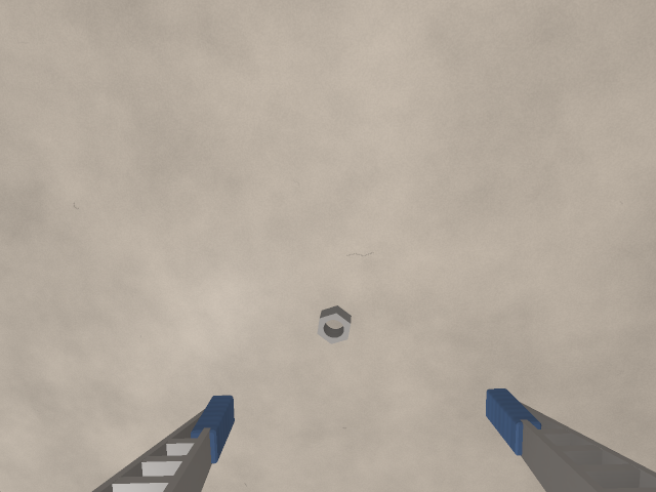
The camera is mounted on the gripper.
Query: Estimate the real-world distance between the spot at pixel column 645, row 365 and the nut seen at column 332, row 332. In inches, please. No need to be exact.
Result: roughly 6 in
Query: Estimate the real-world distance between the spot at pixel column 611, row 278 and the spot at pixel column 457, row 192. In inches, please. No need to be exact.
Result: roughly 3 in
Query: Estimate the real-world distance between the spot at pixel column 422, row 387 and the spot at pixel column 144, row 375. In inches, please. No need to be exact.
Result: roughly 7 in
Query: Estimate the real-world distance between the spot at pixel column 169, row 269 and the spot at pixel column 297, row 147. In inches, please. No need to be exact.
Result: roughly 4 in
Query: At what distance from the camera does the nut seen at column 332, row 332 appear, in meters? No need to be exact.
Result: roughly 0.18 m
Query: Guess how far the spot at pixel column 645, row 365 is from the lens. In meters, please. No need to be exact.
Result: roughly 0.17 m
